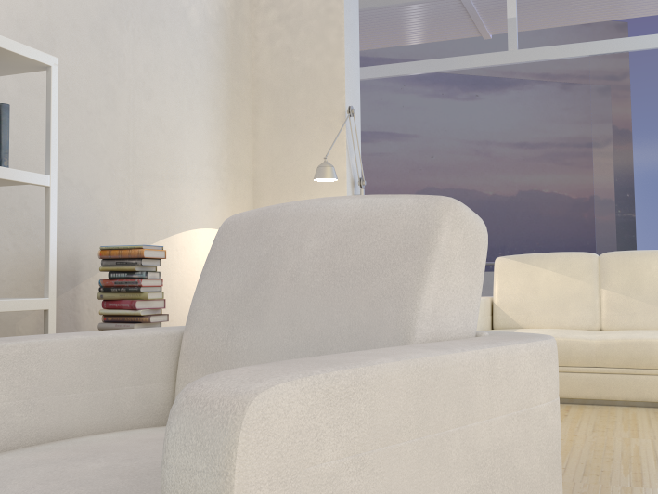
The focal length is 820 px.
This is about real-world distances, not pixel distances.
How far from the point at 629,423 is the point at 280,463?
344 cm

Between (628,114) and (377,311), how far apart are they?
674 cm

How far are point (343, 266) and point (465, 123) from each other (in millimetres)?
12130

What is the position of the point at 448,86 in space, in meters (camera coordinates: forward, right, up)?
(13.27, 1.92, 2.57)

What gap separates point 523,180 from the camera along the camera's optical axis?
44.9ft

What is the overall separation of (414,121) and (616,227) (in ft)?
19.3

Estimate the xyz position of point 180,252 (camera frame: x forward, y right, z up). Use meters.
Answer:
(4.90, -0.89, -0.03)

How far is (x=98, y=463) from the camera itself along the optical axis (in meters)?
1.32

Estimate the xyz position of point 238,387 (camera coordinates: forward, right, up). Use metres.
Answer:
(0.94, -0.10, -0.16)

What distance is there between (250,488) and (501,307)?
4557 millimetres

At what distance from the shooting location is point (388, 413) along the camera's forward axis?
1.10m

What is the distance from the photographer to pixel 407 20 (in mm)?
8934

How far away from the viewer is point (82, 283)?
3.98 m

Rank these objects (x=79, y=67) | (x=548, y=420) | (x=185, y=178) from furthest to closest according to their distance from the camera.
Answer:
1. (x=185, y=178)
2. (x=79, y=67)
3. (x=548, y=420)

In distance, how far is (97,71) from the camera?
4136mm

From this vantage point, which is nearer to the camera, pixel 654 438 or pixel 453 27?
pixel 654 438

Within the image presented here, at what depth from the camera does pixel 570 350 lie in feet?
15.1

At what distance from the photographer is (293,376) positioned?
98 cm

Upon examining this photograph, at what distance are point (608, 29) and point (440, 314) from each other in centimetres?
1487

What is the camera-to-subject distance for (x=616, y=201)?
7575 mm

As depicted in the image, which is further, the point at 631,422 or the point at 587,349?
the point at 587,349

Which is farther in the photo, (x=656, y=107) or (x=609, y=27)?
(x=609, y=27)

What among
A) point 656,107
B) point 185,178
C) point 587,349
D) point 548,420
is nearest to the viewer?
point 548,420
